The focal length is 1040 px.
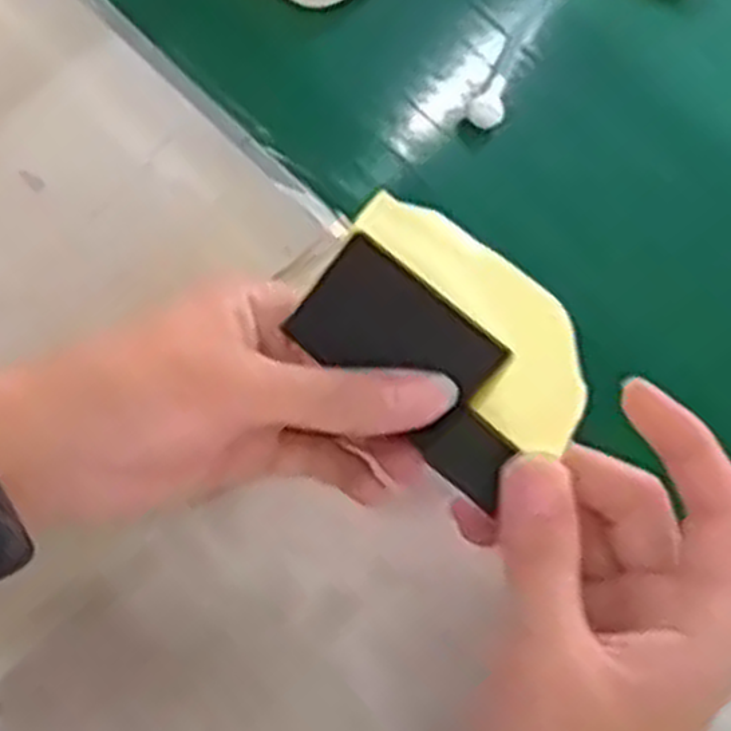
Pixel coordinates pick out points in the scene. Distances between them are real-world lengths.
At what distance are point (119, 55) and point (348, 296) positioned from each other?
16.3 centimetres

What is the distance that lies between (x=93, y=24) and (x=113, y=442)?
201 mm

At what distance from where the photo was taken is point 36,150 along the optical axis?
402mm

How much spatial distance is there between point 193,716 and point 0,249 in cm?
18.8

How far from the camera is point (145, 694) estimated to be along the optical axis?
350mm

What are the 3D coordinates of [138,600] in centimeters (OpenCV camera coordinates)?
(-8.1, 8.3, 36.0)

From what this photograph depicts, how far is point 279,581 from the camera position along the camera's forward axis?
37.7 centimetres

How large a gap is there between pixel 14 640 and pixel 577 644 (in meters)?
0.184

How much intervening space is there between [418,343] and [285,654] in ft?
0.395

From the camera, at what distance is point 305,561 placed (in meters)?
0.382

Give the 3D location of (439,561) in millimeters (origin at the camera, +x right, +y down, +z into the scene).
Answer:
(24, 70, 383)

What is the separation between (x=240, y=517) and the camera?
0.382m

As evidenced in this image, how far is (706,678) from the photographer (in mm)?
315

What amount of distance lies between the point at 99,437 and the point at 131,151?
0.488 ft

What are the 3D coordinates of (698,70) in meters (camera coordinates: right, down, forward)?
(0.213, -0.196, 0.758)

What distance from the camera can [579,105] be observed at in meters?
0.780

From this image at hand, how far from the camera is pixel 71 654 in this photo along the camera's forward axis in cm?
35.0

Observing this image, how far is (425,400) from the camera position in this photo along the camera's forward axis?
322 mm
